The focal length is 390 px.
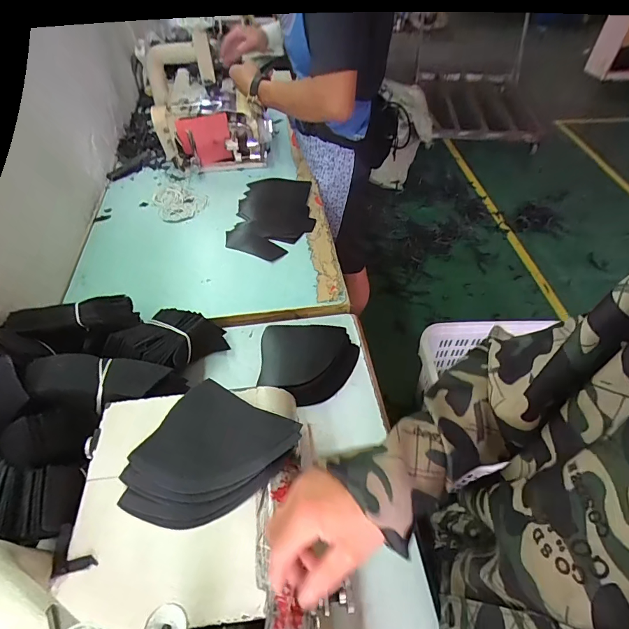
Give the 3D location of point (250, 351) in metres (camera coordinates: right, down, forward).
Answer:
(-0.107, 0.062, 0.657)

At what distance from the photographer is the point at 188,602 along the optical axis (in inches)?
13.09

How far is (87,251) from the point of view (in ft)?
2.640

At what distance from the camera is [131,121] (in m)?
1.184

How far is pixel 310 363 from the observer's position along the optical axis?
24.89 inches

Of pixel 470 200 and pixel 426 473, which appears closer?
pixel 426 473

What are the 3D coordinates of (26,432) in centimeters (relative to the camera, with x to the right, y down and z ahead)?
(-29.8, 12.2, 40.6)

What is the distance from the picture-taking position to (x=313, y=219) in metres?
0.877

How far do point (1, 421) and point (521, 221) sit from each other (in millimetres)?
2547

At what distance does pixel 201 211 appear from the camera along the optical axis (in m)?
0.900

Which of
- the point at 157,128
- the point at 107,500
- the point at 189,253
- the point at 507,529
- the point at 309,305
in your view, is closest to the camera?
the point at 507,529

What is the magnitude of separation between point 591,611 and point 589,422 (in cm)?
10.9

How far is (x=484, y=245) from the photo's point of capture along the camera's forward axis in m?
2.075

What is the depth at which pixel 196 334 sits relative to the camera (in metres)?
0.629

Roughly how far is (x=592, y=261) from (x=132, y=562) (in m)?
2.461

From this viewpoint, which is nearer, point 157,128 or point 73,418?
point 73,418

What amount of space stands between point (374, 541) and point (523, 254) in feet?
7.240

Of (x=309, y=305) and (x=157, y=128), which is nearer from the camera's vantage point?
(x=309, y=305)

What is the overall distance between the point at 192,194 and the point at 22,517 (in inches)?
29.64

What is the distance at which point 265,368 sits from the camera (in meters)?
0.632

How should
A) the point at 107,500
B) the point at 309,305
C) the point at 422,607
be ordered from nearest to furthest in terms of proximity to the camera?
1. the point at 107,500
2. the point at 422,607
3. the point at 309,305

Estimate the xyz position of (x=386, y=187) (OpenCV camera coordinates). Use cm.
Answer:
(43.6, -76.4, 236.8)

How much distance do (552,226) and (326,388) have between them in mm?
2303
